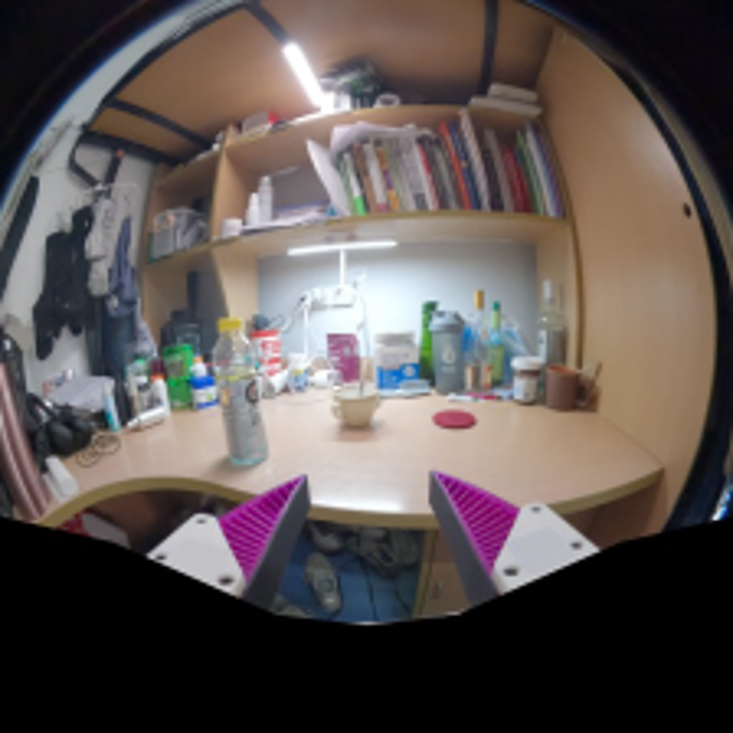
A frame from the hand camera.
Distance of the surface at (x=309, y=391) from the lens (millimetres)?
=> 850 millimetres
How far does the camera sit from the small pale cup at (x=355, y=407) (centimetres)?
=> 55.4 centimetres
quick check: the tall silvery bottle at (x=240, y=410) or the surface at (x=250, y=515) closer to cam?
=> the surface at (x=250, y=515)
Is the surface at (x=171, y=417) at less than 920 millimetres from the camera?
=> yes
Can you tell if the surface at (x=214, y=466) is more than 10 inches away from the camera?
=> yes
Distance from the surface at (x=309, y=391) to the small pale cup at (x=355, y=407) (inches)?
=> 13.1 inches
